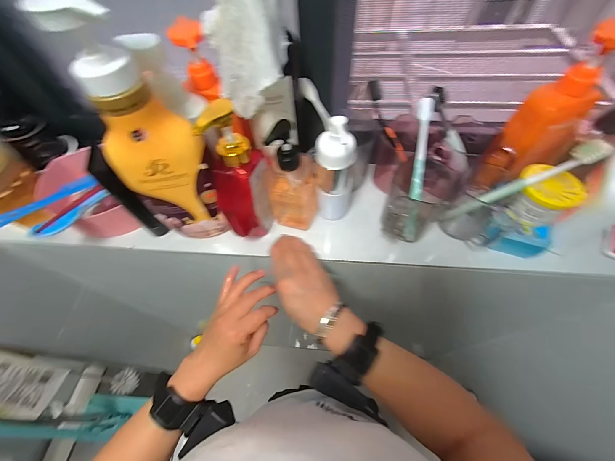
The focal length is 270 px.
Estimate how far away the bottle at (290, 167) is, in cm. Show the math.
Edge pixels: (286, 119), (295, 228)
Physical span parallel to the image plane: about 15.2 cm
Span in pixels = sqrt((295 - 286)^2 + (228 - 119)^2) = 109 px
Distance from the camera = focal length * physical span / span in pixels = 270 * 15.2 / 109 = 37.7 cm
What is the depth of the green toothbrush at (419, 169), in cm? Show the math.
Edge pixels: (426, 96), (410, 242)
Physical span parallel to the image plane: about 20.0 cm
Span in pixels = sqrt((426 - 410)^2 + (242 - 96)^2) = 147 px
Distance from the camera = focal length * physical span / span in pixels = 270 * 20.0 / 147 = 36.7 cm
